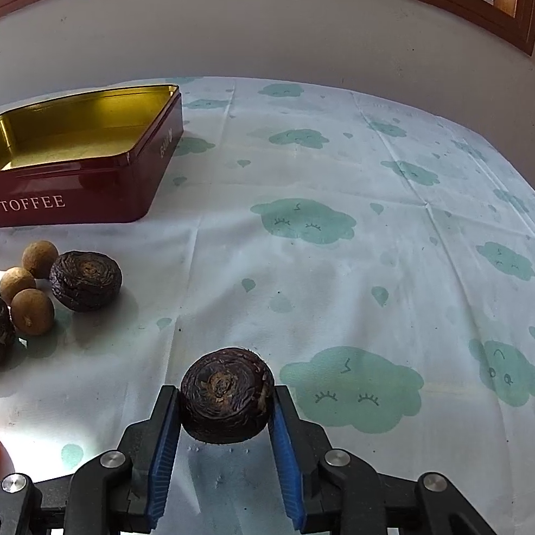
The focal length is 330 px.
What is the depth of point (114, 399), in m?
0.142
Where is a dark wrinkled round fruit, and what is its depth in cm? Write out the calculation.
Location: (226, 391)
Edges: (226, 348), (226, 443)
Size in the image = 443 - 348 = 95 px
True size ≈ 3.4 cm
Depth = focal length · true size / size in the image = 330 · 3.4 / 95 = 11.8 cm
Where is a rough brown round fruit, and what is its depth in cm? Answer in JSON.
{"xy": [30, 305], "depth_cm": 15.0}
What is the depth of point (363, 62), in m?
0.466
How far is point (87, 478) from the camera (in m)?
0.070
